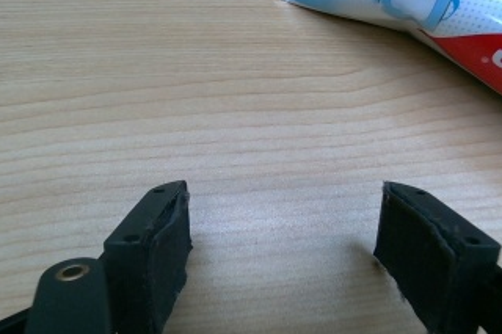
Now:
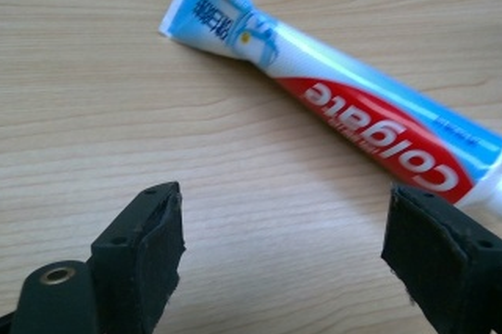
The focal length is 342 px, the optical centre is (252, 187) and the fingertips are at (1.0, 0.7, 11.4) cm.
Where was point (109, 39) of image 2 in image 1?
[219, 2]
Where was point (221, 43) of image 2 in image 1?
out of view
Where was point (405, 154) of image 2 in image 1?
out of view
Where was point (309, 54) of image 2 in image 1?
out of view
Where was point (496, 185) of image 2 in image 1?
out of view
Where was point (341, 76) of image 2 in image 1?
out of view
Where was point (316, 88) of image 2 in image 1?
out of view
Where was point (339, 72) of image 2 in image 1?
out of view
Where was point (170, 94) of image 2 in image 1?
[297, 62]
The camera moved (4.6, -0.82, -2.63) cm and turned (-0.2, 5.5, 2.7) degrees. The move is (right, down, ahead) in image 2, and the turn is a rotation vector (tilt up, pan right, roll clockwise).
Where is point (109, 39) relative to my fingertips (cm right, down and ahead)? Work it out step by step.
Same point in image 1: (219, 2)
Lens distortion: small
With the camera's turn undone = (219, 2) rotated by (0.2, -5.5, -2.7) degrees = (176, 0)
Parallax in x = 176 - 109 = 67 px
Pixels from centre = 176 - 252 = -76 px
Depth = (focal length * move right - pixels from centre * move ahead) / parallax = (342 * 4.6 - (-76) * (-2.63)) / 67 = (1573.2 - 199.88) / 67 = 1373.32 / 67 = 20.5 cm
Right of the camera: about -8.7 cm
Down from the camera: about -8.9 cm
From the fingertips = (right, down, depth) - fingertips = (-8.7, -8.9, 20.5) - (1.0, 0.7, 11.4) = (-9.7, -9.6, 9.1) cm
Would closing now pinch that exact spot? no
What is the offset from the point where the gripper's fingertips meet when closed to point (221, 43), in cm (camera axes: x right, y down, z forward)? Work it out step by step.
Same point in image 1: out of view, so can't triangulate
Depth: about 16.9 cm
Right of the camera = (x - centre x) * depth / focal length = (221 - 252) * 16.9 / 342 = -1.5 cm
Down from the camera = (y - centre y) * depth / focal length = (43 - 187) * 16.9 / 342 = -7.1 cm
From the fingertips = (right, down, depth) - fingertips = (-1.5, -7.1, 16.9) - (1.0, 0.7, 11.4) = (-2.5, -7.8, 5.5) cm
Would closing now pinch that exact spot? no
